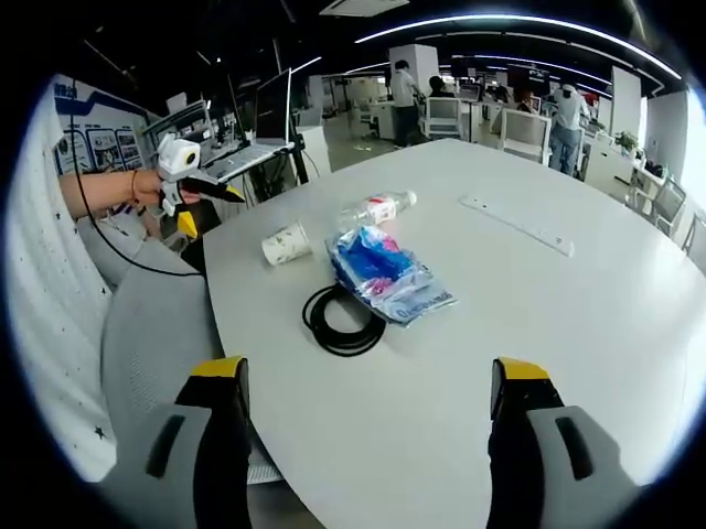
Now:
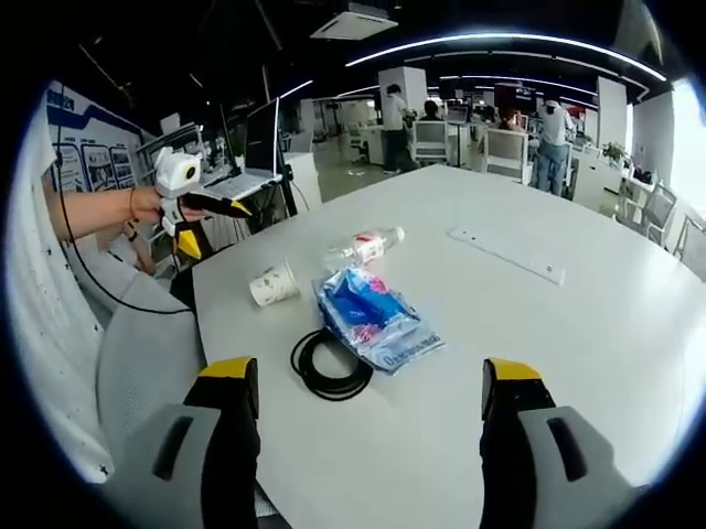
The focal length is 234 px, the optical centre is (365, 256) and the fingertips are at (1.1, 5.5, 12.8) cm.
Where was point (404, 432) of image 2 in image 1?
[416, 388]
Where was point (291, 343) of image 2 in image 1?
[303, 298]
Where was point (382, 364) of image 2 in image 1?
[395, 316]
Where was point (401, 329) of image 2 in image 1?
[414, 283]
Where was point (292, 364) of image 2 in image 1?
[304, 318]
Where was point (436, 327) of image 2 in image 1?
[447, 286]
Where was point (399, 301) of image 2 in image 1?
[412, 259]
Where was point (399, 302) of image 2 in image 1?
[412, 260]
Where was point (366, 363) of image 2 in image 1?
[379, 316]
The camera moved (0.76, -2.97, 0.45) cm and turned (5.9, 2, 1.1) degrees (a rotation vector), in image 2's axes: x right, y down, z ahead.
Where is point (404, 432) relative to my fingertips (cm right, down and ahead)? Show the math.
Match in image 1: (416, 388)
Lens distortion: too large to triangulate
Estimated depth ≈ 20.4 cm
Right of the camera ≈ 4.4 cm
Down from the camera ≈ 19.8 cm
From the fingertips = (right, down, depth) - fingertips = (4.4, 19.8, 20.4) - (1.1, 5.5, 12.8) = (3.3, 14.3, 7.6) cm
Between the fingers? no
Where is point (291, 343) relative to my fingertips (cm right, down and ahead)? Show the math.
Match in image 1: (303, 298)
Lens distortion: too large to triangulate
Estimated depth ≈ 32.8 cm
Right of the camera ≈ -11.3 cm
Down from the camera ≈ 13.3 cm
From the fingertips = (right, down, depth) - fingertips = (-11.3, 13.3, 32.8) - (1.1, 5.5, 12.8) = (-12.4, 7.8, 20.0) cm
Between the fingers? no
